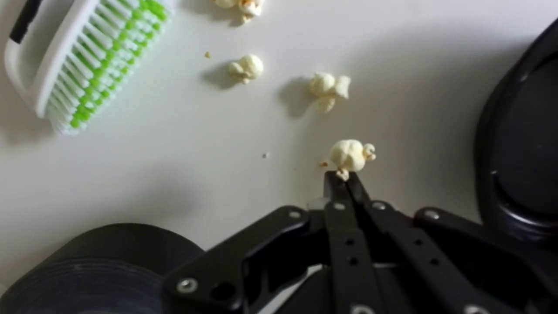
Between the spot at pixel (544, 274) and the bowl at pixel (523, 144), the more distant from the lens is the bowl at pixel (523, 144).
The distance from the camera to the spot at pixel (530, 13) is 19.6 cm.
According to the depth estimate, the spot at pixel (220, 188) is 22.7 cm from the camera.
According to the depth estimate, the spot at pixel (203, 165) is 22.3 cm from the camera.
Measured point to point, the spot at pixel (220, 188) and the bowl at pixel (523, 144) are 20.7 cm apart.
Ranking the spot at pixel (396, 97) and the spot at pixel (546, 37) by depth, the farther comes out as the spot at pixel (396, 97).
